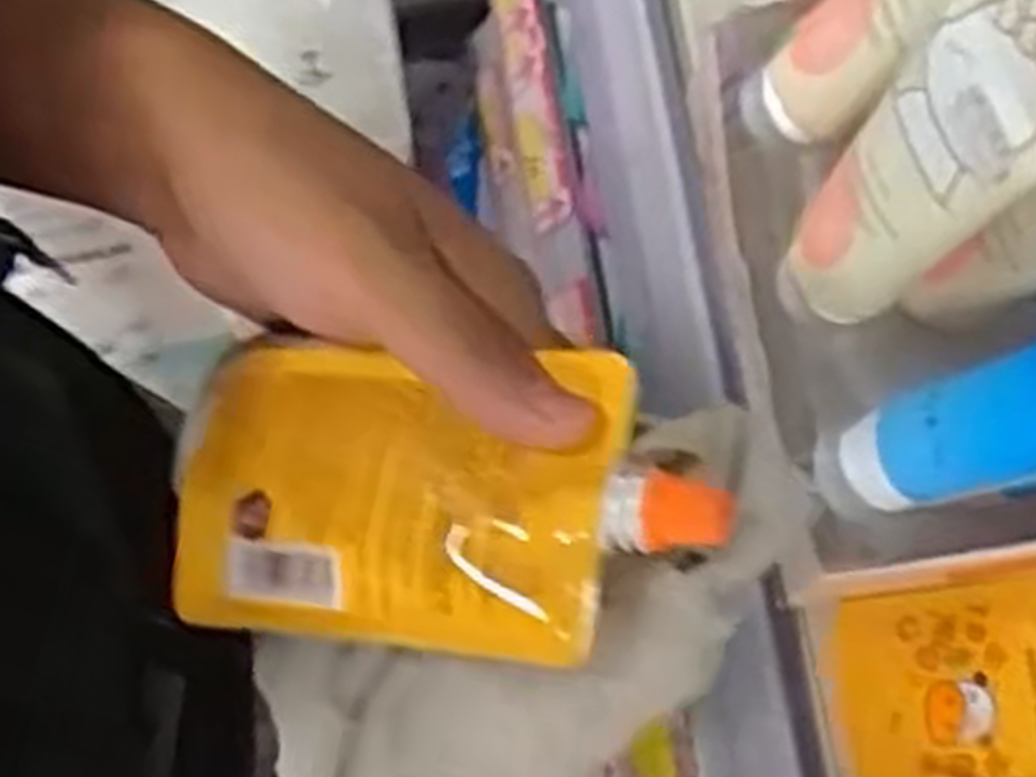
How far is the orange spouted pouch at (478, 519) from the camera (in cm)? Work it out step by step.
Edge pixels: (174, 495), (736, 516)
Physical size ≈ 13.2 cm
Apparent size = sqrt((736 - 174)^2 + (516 - 495)^2) = 562 px
Focal length ≈ 1540 px
Distance = focal length * physical size / apparent size = 1540 * 13.2 / 562 = 36.2 cm
